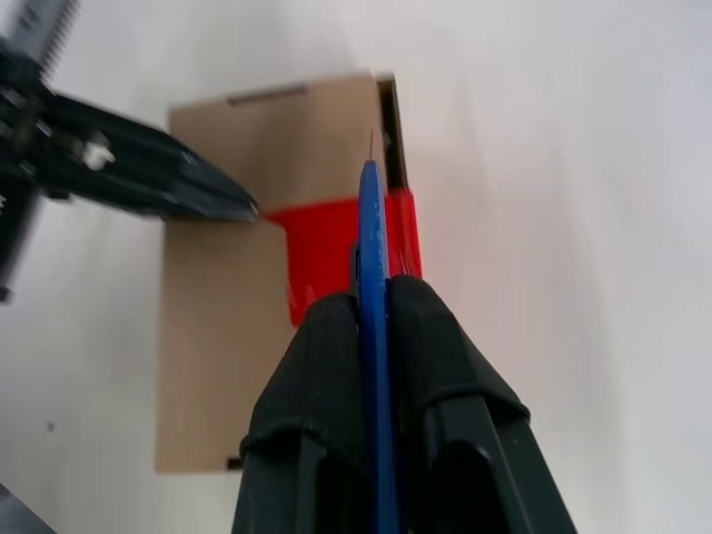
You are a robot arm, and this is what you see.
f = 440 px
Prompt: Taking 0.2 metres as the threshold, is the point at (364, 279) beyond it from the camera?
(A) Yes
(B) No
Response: B

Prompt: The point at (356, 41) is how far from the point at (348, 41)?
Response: 0.005 metres.

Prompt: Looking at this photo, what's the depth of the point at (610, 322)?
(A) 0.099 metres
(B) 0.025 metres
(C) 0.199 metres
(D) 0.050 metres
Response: C

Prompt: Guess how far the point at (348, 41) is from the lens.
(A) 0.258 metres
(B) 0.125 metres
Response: A

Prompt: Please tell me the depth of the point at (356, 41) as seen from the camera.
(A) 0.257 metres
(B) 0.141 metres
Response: A

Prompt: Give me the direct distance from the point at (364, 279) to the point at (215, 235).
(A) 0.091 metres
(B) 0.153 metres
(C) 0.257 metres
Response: A

